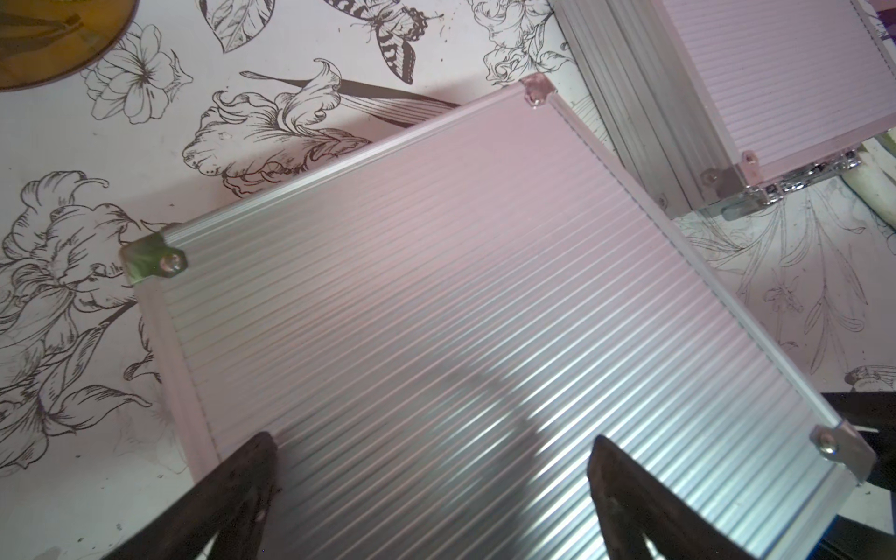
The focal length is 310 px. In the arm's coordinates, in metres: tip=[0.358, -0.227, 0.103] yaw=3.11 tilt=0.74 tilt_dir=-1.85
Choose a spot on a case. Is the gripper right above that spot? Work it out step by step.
Case: at (455, 306)
Where the gripper would land: (424, 441)
Offset right in the image: about 0.013 m
Offset up in the image: about 0.044 m
Image right, in the arm's axes = (cos(yaw), sin(yaw)) = (cos(3.11), sin(3.11)) = (-1.000, 0.032)
Image up, in the arm's axes = (-sin(yaw), cos(yaw)) = (-0.032, -1.000)
Move = offset right * image right + offset up * image up = 0.013 * (-1.000, 0.032) + 0.044 * (-0.032, -1.000) = (-0.014, -0.044) m
Target = tip + move = (0.358, -0.227) + (-0.014, -0.044) = (0.344, -0.271) m
Distance to move = sqrt((-0.014)^2 + (-0.044)^2) = 0.046 m
Lined up (within 0.02 m)? 0.046 >= 0.02, so no
